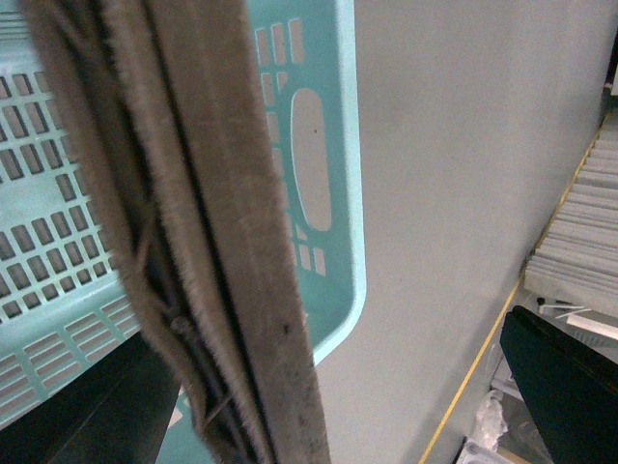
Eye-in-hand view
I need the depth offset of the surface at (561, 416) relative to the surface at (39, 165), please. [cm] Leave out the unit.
-18.8

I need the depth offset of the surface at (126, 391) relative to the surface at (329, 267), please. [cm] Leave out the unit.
-24.1

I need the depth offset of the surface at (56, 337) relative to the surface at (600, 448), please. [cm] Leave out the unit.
21.4

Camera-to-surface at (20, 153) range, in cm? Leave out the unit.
26.0

